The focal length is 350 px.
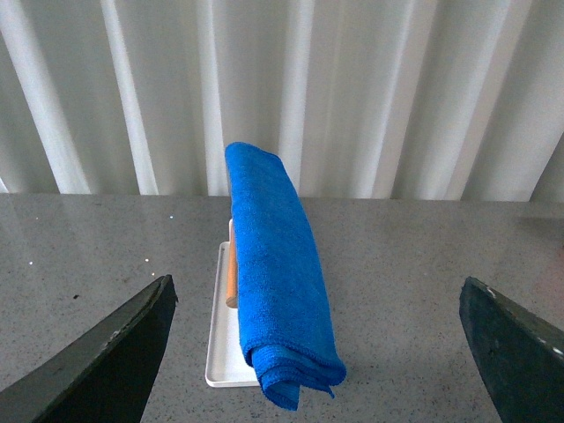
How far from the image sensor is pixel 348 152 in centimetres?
71.5

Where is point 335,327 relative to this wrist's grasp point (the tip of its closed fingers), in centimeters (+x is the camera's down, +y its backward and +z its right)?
(11.8, -34.4, 5.9)

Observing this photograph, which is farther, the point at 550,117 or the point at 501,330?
the point at 550,117

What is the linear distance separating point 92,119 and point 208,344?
0.50m

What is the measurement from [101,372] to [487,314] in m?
0.09

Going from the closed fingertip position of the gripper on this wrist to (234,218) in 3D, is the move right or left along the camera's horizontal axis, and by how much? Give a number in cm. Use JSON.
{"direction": "left", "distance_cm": 6.1}

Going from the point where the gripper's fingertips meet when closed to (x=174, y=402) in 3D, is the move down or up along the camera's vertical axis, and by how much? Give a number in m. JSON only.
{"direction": "down", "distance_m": 0.166}

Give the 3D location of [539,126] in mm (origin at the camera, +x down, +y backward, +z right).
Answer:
(-178, -684, 505)

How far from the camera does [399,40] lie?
56.9cm

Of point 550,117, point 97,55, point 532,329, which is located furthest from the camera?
point 550,117

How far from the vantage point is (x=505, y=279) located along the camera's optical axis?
54.1 centimetres

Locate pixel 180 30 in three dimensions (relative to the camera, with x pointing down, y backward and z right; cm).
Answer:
(-31.0, -58.1, -16.9)

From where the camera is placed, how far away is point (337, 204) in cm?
72.7

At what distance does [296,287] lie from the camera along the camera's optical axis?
31.3 cm

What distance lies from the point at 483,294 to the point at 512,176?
80.8 cm

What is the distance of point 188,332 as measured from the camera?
43.0 centimetres

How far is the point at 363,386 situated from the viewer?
37.7 centimetres

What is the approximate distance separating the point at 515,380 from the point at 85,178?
76.6 centimetres

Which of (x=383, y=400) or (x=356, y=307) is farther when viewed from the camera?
(x=356, y=307)

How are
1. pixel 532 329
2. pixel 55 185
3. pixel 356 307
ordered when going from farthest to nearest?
pixel 55 185 → pixel 356 307 → pixel 532 329

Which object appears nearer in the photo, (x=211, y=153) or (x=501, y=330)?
(x=501, y=330)

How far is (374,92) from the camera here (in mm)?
638

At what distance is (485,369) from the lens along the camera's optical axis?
89mm

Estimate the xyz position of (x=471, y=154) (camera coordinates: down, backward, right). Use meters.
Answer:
(-0.125, -0.699, 0.378)

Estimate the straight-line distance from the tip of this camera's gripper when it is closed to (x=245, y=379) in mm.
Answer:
320

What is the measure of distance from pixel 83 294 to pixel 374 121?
1.839 ft

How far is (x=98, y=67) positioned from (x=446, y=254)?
2.245 ft
